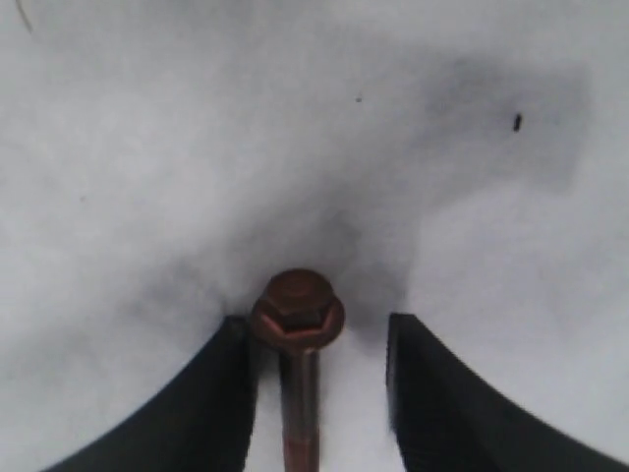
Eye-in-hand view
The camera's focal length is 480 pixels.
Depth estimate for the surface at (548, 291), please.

about 12.2 cm

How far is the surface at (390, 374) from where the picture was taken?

about 11.2 cm

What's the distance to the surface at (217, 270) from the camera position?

about 10.2 cm

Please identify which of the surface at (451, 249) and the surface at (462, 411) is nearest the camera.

the surface at (462, 411)

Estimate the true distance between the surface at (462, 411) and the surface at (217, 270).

about 5.4 cm

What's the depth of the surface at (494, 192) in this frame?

about 10.3 cm

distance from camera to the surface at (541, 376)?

about 13.9 cm

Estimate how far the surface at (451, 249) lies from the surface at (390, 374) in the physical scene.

about 3.2 cm

